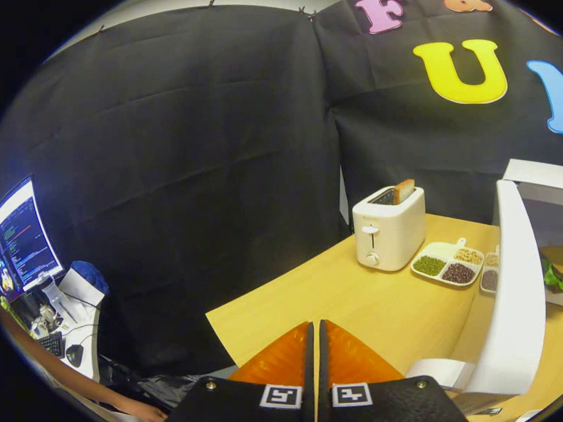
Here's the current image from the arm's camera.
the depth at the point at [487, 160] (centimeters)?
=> about 48.9 cm
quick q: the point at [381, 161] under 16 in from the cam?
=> nope
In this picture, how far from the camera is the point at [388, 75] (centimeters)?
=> about 66.5 cm
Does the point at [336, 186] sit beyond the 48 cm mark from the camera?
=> yep
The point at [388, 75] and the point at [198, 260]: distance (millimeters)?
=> about 1025 mm
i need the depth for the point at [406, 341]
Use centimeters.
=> about 26.1 cm
